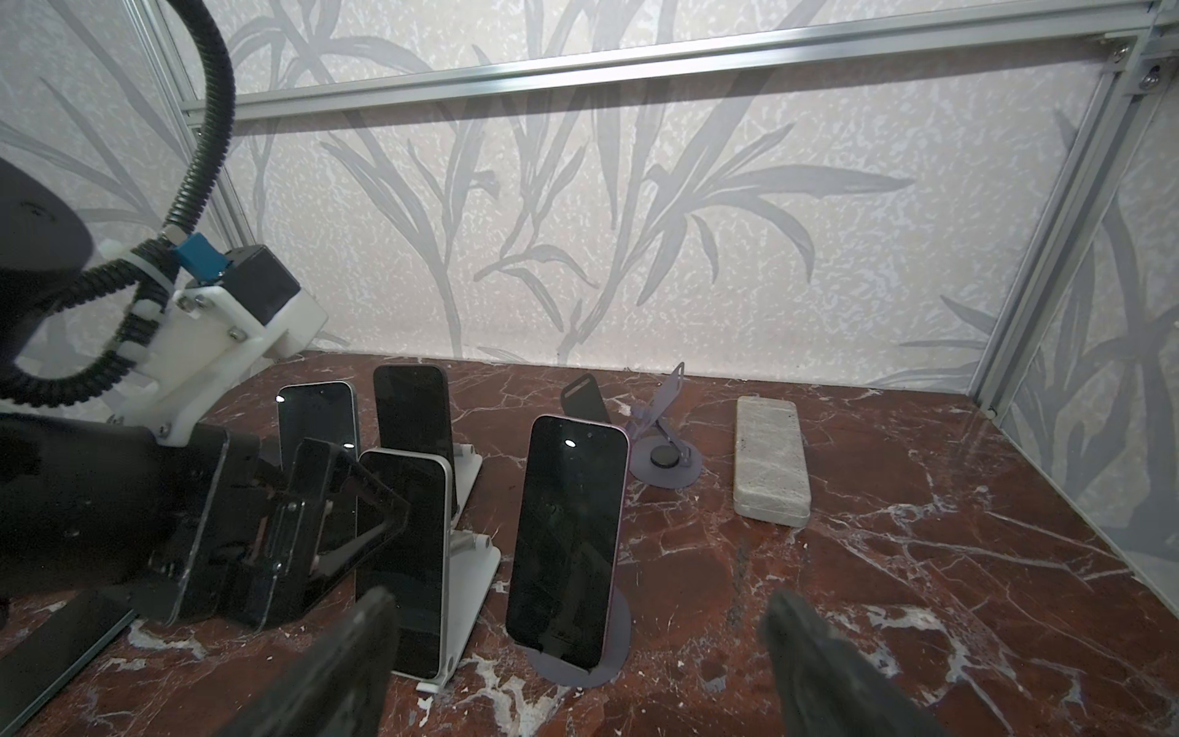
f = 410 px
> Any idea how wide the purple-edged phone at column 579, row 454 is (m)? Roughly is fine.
0.07
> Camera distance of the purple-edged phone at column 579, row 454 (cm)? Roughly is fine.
28
